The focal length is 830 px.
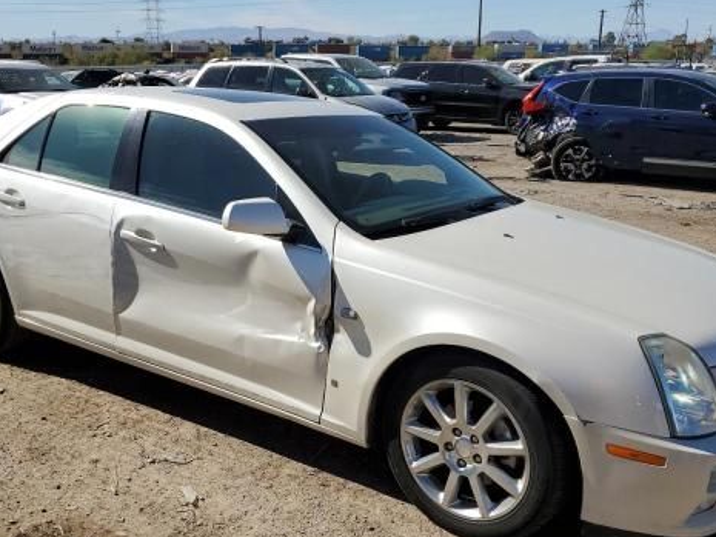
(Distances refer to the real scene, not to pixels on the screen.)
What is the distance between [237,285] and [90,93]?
5.53 ft

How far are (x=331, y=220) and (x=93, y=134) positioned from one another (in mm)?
1604

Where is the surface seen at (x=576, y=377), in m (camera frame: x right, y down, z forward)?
(0.74, 0.37, 2.83)

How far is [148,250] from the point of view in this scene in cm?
388

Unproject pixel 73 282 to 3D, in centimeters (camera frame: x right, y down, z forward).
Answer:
(-145, 7, 420)

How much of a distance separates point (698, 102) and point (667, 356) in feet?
32.5

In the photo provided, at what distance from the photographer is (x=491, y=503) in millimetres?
3144

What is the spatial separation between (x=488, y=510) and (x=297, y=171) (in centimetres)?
164

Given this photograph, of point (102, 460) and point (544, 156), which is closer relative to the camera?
point (102, 460)

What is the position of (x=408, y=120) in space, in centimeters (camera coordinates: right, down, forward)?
(93, -272, 1554)

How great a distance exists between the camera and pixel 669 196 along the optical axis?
11652mm

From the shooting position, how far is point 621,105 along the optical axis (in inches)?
485

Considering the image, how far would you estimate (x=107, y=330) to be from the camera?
414cm

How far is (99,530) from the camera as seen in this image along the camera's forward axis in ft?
10.6

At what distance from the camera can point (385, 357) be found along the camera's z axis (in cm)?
322

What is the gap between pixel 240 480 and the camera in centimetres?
362

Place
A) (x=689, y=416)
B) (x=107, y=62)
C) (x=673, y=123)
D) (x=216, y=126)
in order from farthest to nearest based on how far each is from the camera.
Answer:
1. (x=107, y=62)
2. (x=673, y=123)
3. (x=216, y=126)
4. (x=689, y=416)

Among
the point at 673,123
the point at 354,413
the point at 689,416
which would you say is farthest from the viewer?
the point at 673,123

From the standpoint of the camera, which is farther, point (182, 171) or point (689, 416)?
point (182, 171)

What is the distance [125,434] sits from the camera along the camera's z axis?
4.03 metres

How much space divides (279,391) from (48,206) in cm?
167

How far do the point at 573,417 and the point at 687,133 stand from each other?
32.7ft

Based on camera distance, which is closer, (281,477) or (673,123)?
(281,477)
